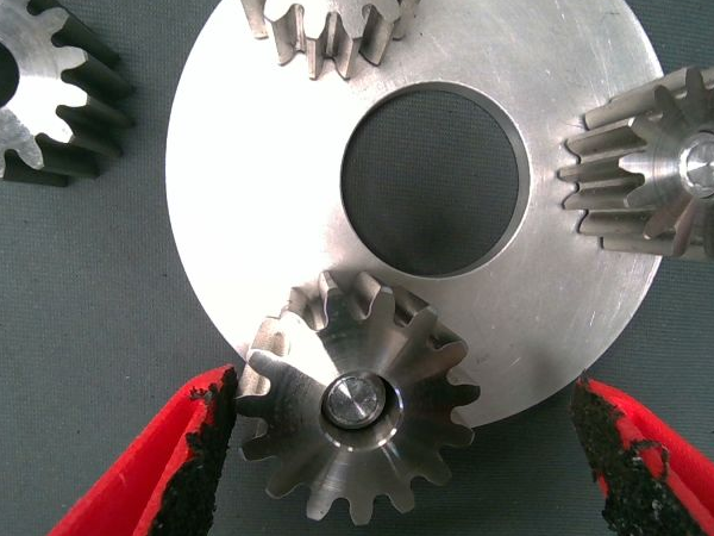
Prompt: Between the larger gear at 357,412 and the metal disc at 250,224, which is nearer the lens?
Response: The larger gear

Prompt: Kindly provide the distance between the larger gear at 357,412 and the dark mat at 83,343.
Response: 0.083 m

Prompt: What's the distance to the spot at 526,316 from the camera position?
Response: 0.134 m

